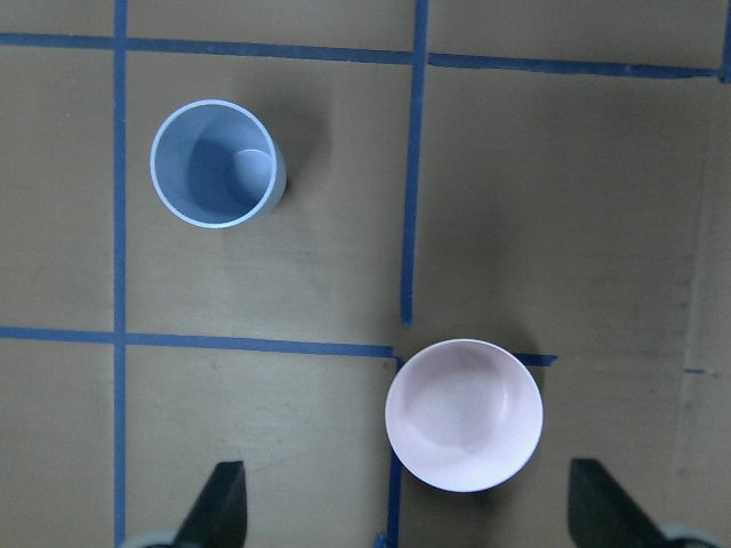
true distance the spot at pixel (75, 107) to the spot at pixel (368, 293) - 28.2cm.
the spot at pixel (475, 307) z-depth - 44.0cm.
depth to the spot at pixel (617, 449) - 45.0cm.
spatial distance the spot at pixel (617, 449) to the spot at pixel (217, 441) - 34.3cm.
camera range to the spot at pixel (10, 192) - 43.5cm.
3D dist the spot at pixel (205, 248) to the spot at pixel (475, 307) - 23.0cm.
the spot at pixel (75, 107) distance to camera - 42.7cm.
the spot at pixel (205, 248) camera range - 43.9cm.
